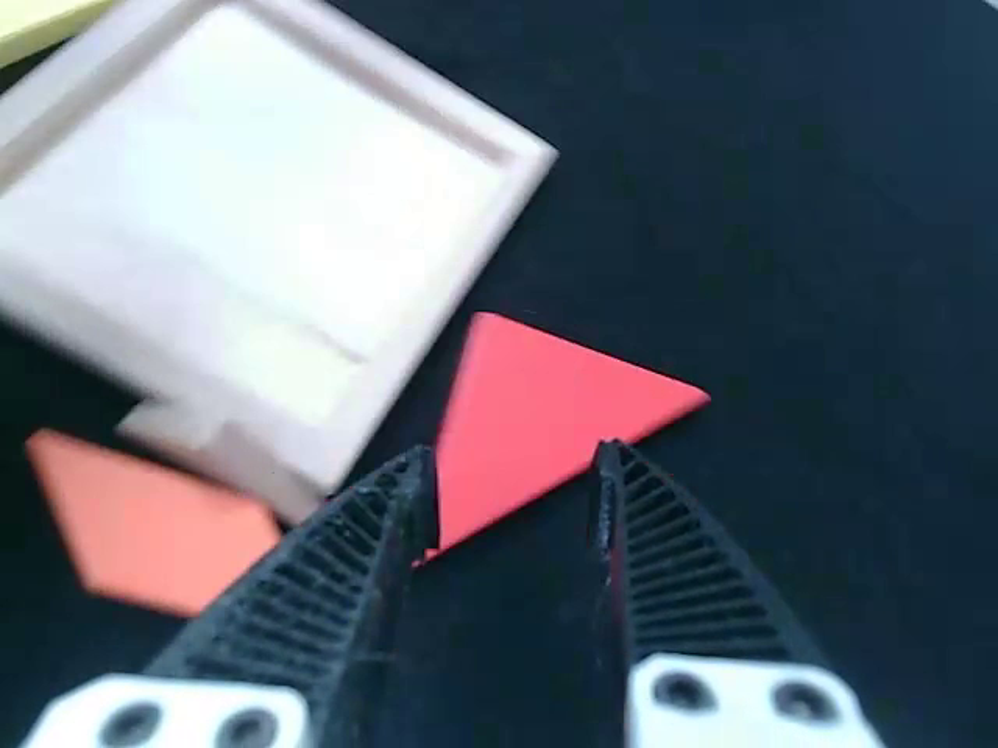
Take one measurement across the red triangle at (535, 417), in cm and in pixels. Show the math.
Physical span ≈ 4.9 cm
Opposite edges: (477, 313), (570, 479)
Span in pixels = √((570 - 477)² + (479 - 313)²) = 190 px
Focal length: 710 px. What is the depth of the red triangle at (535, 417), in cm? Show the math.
Depth = focal length × physical span / span in pixels = 710 × 4.9 / 190 = 18.3 cm
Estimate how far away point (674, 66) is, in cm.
25.2
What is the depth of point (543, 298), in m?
0.201
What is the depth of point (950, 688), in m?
0.187
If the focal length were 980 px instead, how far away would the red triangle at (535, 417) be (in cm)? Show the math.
Depth = focal length × physical span / span in pixels = 980 × 4.9 / 190 = 25.3 cm
